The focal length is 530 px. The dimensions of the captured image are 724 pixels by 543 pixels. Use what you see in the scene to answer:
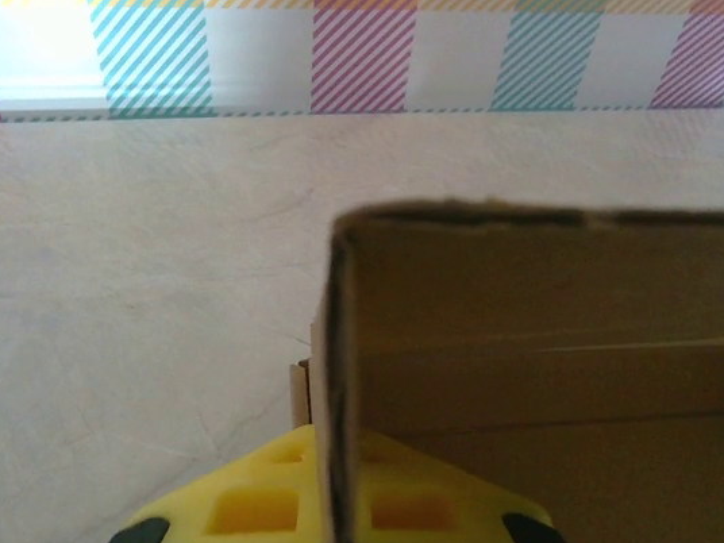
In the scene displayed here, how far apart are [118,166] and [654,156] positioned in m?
0.420

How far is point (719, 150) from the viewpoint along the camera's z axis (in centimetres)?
46.3

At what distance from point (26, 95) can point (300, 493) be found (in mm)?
470

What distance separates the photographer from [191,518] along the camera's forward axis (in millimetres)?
63

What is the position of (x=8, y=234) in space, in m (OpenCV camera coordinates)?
(-0.206, -0.022, 0.294)

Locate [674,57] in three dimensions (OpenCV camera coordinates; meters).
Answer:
(0.303, -0.208, 0.526)

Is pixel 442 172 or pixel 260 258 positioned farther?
pixel 442 172

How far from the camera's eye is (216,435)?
0.696ft

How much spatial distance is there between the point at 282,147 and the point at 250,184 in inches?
2.27

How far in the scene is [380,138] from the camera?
0.426m

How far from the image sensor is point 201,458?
8.04 inches

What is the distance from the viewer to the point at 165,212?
1.062ft

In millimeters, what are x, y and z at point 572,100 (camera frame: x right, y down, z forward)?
(206, -169, 530)

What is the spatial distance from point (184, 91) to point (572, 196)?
322mm

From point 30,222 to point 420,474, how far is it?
31.4 cm

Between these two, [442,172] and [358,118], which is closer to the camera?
[442,172]

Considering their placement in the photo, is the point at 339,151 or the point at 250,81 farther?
the point at 250,81

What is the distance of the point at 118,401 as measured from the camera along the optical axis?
219mm

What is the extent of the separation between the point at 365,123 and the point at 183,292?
239 mm

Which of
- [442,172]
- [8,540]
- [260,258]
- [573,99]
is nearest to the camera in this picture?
[8,540]

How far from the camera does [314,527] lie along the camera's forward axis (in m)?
0.062

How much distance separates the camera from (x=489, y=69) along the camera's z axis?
19.32 inches

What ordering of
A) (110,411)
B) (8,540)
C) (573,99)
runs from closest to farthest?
(8,540)
(110,411)
(573,99)
